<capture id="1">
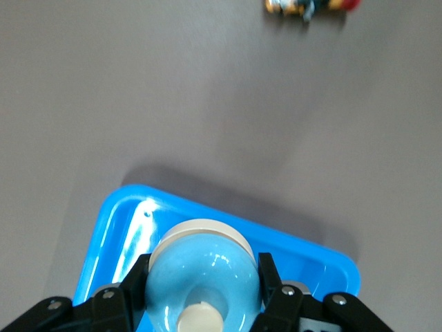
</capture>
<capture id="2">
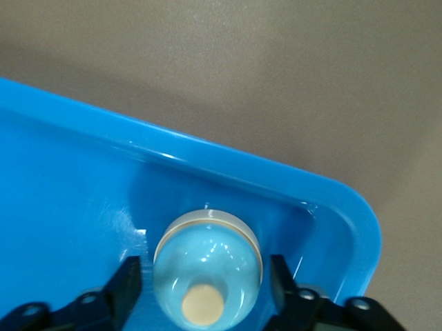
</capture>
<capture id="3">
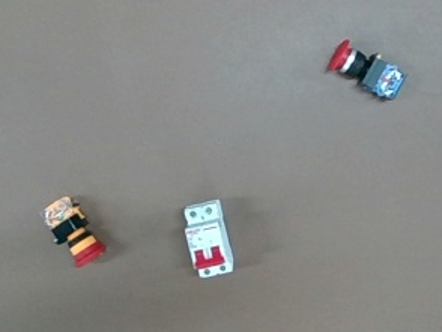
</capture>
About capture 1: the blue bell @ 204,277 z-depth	0.116 meters
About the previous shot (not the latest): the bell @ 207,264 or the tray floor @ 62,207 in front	the bell
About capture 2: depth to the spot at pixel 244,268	0.135 meters
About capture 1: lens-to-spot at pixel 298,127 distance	0.263 meters
